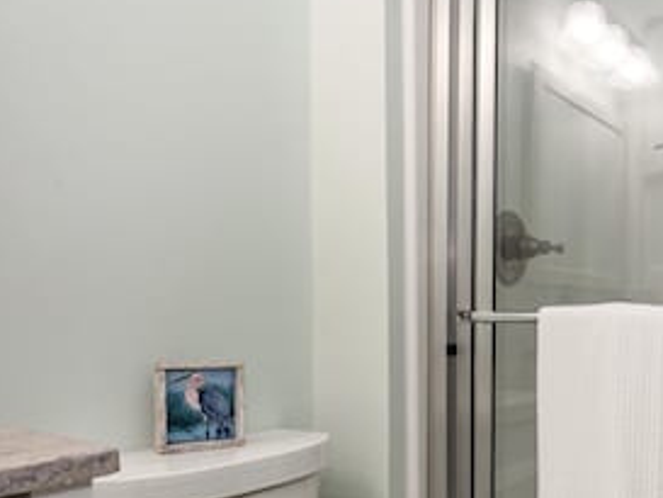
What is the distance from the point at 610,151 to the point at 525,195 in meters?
0.17

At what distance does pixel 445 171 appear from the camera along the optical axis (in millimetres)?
1317

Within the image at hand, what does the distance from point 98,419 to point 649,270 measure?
0.88 meters

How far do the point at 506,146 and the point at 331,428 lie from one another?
625mm

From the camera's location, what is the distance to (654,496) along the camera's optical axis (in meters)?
0.91

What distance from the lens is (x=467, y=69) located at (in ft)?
4.32

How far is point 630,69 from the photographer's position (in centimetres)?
111

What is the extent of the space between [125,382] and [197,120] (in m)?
0.46

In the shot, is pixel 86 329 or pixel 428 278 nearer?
pixel 86 329

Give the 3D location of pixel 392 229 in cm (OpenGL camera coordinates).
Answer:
(12, 3, -126)

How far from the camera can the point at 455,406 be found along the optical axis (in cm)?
126

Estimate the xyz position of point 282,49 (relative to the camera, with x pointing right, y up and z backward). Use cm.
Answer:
(-9, 37, -137)

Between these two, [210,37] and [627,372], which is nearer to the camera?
[627,372]

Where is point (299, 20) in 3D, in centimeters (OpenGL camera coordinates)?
(-5, 44, -141)

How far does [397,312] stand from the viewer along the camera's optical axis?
1253mm

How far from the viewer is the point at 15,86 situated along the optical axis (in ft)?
3.23

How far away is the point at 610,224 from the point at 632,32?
0.30m

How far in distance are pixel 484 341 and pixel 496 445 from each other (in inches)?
7.7

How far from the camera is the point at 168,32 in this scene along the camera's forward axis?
118 cm

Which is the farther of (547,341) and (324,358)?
(324,358)

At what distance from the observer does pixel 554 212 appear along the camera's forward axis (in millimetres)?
1197
